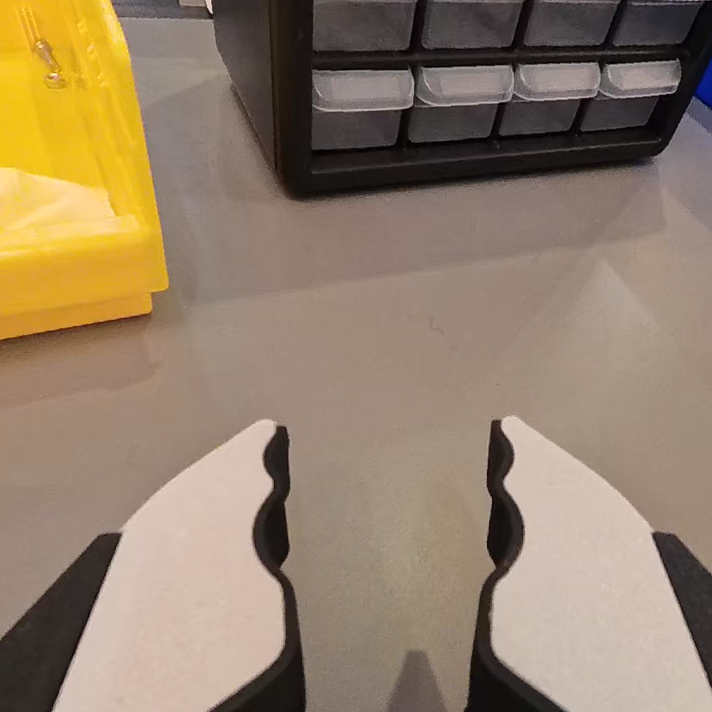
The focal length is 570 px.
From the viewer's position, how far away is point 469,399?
0.801ft

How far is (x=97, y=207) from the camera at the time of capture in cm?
31.4

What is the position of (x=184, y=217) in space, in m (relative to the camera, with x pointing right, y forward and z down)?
(-0.086, 0.320, -0.064)

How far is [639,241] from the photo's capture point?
34.4 cm

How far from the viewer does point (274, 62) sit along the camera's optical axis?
29.7cm

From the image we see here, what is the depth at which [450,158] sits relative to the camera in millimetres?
352

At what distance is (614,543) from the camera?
0.270 feet

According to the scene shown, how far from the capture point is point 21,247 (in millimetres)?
208

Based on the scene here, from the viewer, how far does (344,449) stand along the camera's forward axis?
0.22 m

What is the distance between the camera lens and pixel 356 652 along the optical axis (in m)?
0.16

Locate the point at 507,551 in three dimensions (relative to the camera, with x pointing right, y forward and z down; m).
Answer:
(0.026, 0.091, 0.034)
